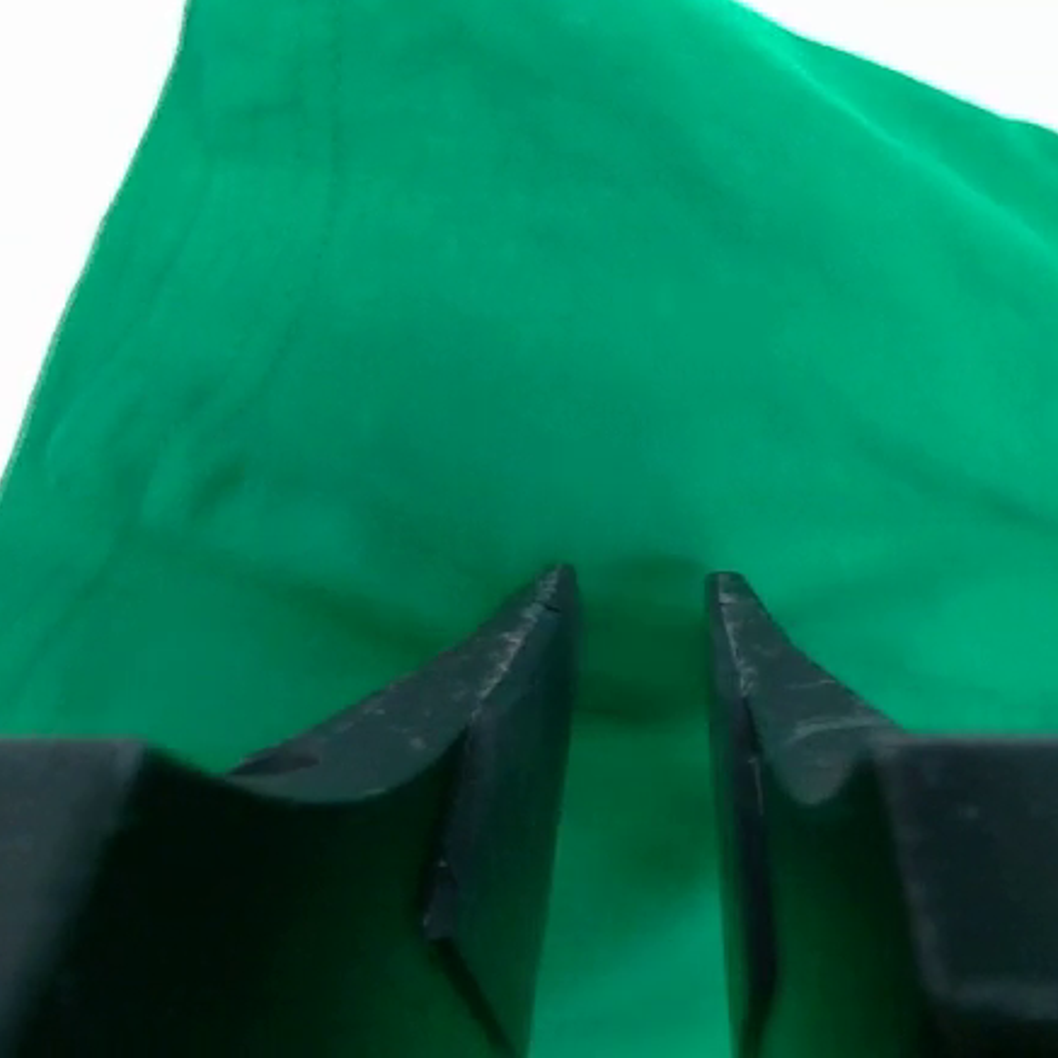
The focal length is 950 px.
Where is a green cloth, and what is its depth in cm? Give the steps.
Location: (509, 260)
Endpoints: (540, 991), (943, 94)
Span in the image = √((943 - 540)² + (991 - 94)²) = 983 px
True span ≈ 17.3 cm
Distance = focal length · true span / span in the image = 950 · 17.3 / 983 = 16.7 cm
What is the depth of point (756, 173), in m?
0.159
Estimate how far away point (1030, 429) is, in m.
0.167
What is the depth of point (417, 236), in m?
0.154
